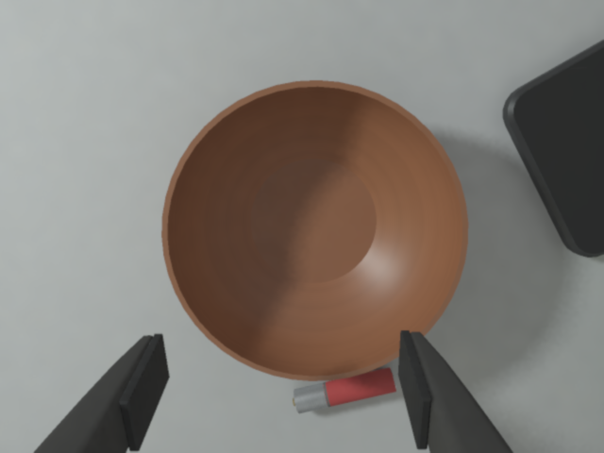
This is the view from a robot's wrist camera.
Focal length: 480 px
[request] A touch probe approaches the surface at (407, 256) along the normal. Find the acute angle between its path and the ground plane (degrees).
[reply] Around 46 deg
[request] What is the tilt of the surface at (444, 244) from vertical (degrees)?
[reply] Around 22 deg
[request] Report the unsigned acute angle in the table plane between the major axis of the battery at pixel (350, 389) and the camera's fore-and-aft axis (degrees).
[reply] Around 71 deg
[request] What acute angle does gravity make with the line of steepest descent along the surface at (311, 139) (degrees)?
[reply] Around 52 deg
